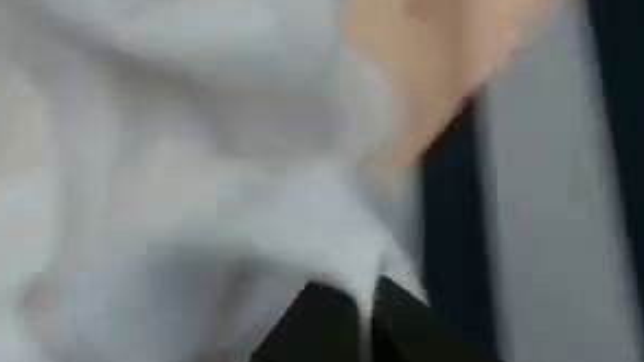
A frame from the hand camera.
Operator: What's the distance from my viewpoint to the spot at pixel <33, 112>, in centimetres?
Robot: 25.6 centimetres
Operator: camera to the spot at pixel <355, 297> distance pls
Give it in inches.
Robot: 3.8 inches
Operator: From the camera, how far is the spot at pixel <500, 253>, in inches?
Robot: 11.0 inches
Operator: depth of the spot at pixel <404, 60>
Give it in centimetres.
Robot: 45.6 centimetres
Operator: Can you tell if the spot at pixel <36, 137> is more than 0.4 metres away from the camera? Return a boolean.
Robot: false
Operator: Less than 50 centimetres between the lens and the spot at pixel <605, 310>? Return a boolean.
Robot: true
